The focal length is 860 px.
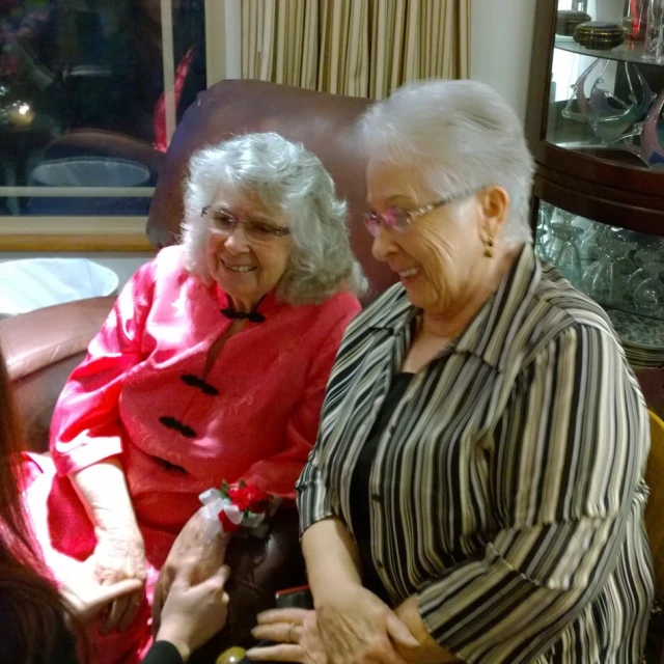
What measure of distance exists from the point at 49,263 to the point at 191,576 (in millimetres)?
1481

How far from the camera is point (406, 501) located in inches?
47.8

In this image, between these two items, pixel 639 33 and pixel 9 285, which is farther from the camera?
pixel 9 285

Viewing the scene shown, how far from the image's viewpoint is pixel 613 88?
2.13 meters

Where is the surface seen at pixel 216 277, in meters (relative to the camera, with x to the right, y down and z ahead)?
(-0.22, -0.10, 1.60)

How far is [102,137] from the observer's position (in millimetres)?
2836

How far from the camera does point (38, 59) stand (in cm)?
270

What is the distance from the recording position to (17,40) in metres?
2.67

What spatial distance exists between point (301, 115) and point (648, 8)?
34.9 inches

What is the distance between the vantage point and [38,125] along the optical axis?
2.80 metres

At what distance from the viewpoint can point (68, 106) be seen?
2779 mm

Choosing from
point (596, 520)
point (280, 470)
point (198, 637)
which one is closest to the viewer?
point (596, 520)

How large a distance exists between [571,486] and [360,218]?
85cm

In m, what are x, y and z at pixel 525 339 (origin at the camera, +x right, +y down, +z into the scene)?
(0.26, 0.01, 1.15)

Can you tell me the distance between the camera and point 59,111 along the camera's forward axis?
278 centimetres

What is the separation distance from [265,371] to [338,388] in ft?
0.64

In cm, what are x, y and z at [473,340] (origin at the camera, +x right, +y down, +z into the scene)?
(20, 1, 121)

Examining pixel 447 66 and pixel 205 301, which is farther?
pixel 447 66

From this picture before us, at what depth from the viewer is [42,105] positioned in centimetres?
277

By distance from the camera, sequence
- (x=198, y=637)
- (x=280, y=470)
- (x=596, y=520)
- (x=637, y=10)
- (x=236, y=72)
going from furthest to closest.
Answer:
(x=236, y=72) > (x=637, y=10) > (x=280, y=470) > (x=198, y=637) > (x=596, y=520)

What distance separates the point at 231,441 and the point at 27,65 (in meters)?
1.73

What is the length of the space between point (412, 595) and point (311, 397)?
17.4 inches

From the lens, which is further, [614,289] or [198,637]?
[614,289]
